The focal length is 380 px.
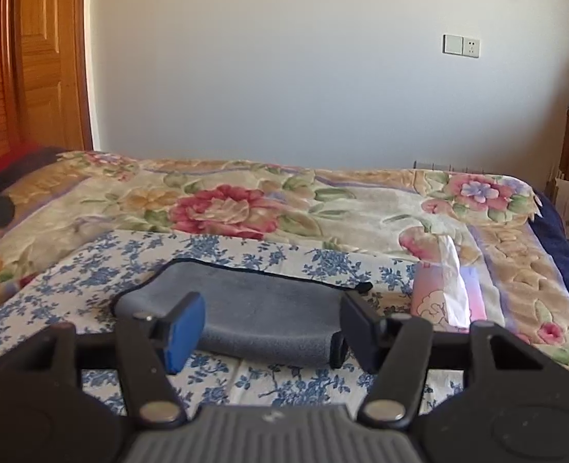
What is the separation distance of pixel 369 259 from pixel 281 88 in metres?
1.256

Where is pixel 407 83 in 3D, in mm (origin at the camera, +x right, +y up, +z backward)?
(539, 630, -1506)

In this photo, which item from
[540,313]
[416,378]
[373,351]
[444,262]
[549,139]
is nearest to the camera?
[416,378]

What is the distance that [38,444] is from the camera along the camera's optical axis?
0.140ft

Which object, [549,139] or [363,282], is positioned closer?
[363,282]

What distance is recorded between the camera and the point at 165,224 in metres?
0.763

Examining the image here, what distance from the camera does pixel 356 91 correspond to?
1.576 meters

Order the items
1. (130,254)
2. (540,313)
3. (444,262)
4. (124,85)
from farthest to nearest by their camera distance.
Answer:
(124,85), (130,254), (540,313), (444,262)

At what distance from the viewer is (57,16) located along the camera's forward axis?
56.84 inches

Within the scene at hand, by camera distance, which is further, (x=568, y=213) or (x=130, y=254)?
(x=568, y=213)

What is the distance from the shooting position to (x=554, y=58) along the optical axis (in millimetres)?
1265

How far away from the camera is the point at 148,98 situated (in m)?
1.794

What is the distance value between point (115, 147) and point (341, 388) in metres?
1.997

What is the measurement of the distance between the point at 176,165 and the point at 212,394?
83.7 centimetres

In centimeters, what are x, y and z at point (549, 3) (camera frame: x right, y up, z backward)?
(119.5, 98.5, -116.1)

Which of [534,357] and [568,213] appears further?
[568,213]

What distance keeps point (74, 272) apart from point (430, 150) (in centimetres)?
151.8

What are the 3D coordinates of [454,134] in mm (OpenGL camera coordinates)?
(764, 423, -1549)

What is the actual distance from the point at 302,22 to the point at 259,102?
1.383ft

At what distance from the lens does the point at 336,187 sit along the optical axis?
92.8 centimetres

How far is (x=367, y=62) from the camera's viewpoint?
1508 millimetres

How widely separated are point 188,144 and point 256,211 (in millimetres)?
1193

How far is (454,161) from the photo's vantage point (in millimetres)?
1603
